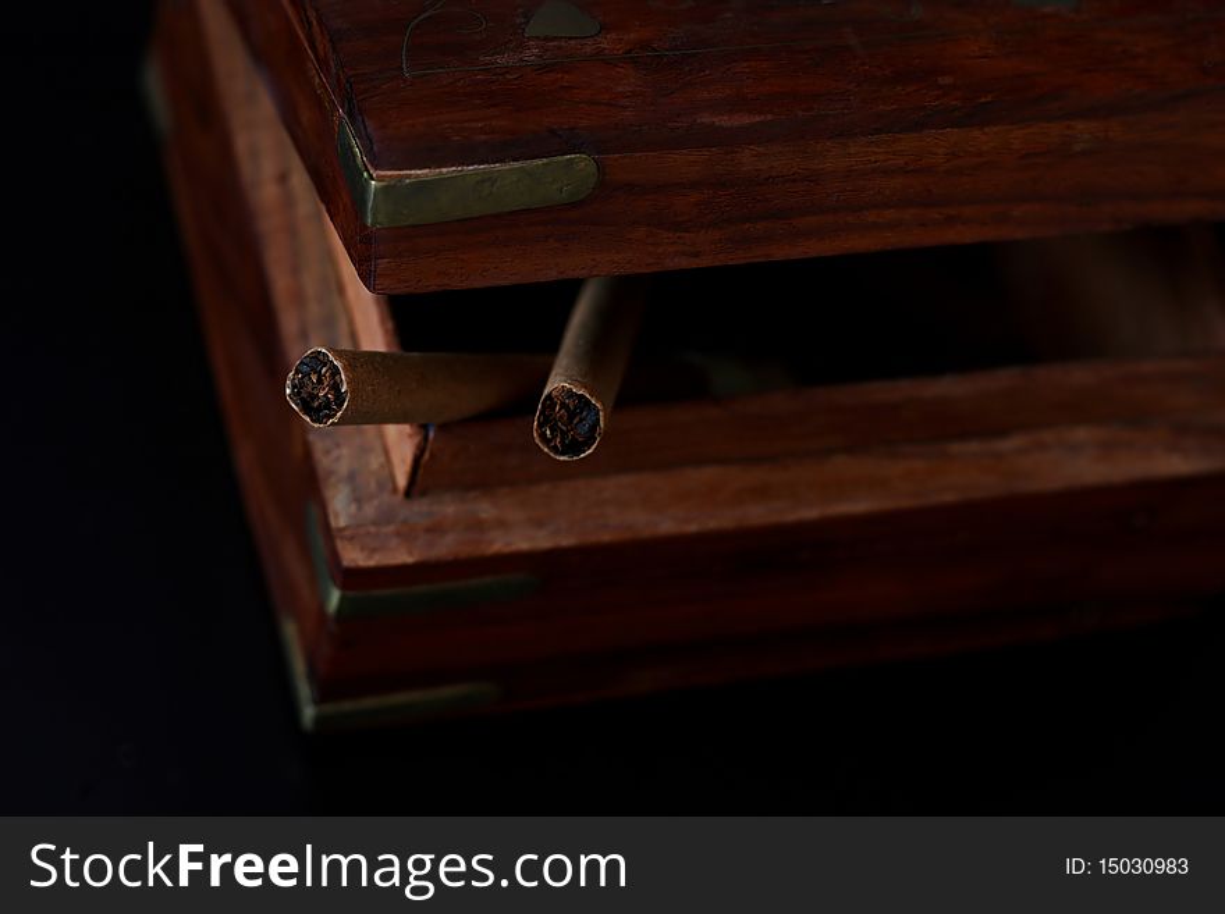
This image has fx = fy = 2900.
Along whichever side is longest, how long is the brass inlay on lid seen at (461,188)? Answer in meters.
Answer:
Roughly 0.028 m at its longest.
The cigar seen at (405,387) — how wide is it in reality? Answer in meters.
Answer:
About 0.008 m, judging by the image.
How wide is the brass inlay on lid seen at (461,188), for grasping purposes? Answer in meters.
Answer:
Probably around 0.006 m.
